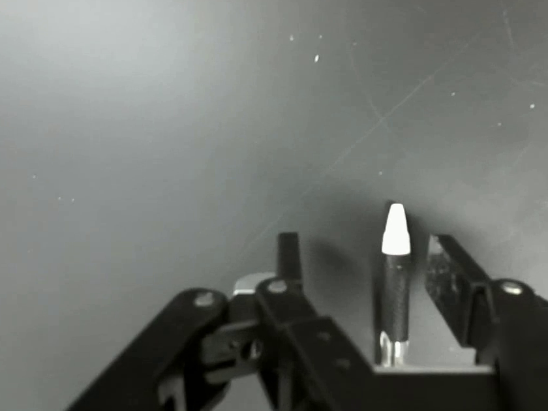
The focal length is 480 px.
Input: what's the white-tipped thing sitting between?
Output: The two gripper fingers
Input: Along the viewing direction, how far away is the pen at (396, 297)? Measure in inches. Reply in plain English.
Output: Somewhere near 7.6 inches.
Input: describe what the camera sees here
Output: A black two-fingered gripper is over a plain grey surface with a few scratches and specks, with a slim dark object with a white tip between its fingers.
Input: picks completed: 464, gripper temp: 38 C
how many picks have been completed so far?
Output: 464 picks have been completed.
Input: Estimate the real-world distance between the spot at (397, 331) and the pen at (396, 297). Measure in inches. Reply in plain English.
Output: Close to 0.5 inches.
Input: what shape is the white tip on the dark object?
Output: Tapered, like a blunt cone
